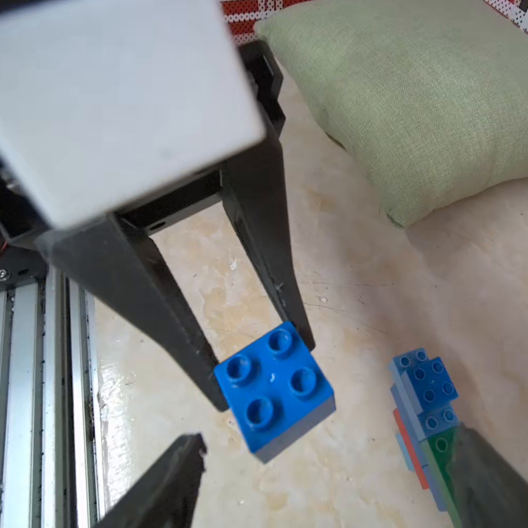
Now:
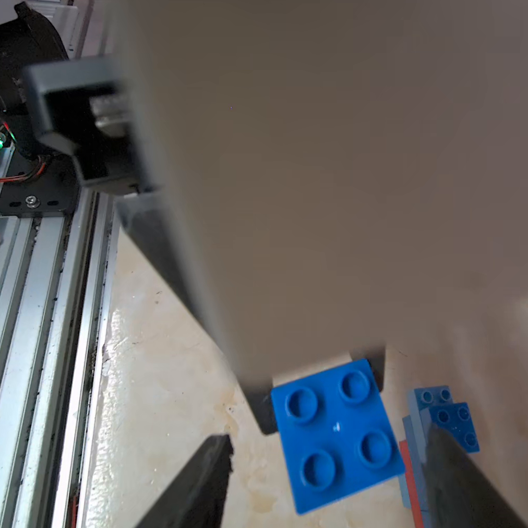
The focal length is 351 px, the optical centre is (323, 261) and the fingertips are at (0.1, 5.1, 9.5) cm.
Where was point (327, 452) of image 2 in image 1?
[265, 396]
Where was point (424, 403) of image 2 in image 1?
[403, 367]
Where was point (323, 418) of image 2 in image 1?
[260, 374]
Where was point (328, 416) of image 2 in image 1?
[264, 371]
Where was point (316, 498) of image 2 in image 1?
[263, 435]
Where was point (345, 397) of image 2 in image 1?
[273, 351]
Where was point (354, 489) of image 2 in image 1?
[293, 420]
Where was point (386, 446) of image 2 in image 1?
[312, 377]
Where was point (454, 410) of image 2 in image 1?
[429, 366]
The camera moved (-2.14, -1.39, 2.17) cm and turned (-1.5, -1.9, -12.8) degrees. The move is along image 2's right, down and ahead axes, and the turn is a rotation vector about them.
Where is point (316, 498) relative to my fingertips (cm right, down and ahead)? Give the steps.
Same point in image 1: (263, 435)
Lens distortion: small
Without the rotation = (263, 435) rotated by (1.5, 1.9, 12.8) degrees = (240, 407)
Shift in y = 407 − 498 = -91 px
Pixels from centre = 407 − 261 = 146 px
Depth = (focal length × move down − pixels from centre × move ahead) ÷ shift = (351 × (-1.39) − 146 × 2.17) ÷ (-91) = (-487.89 − 316.82) ÷ (-91) = -804.71 ÷ (-91) = 8.8 cm
Right of the camera ≈ -0.2 cm
Down from the camera ≈ 5.6 cm
From the fingertips = (right, down, depth) − fingertips = (-0.2, 5.6, 8.8) − (0.1, 5.1, 9.5) = (-0.3, 0.5, -0.7) cm
Between the fingers? yes
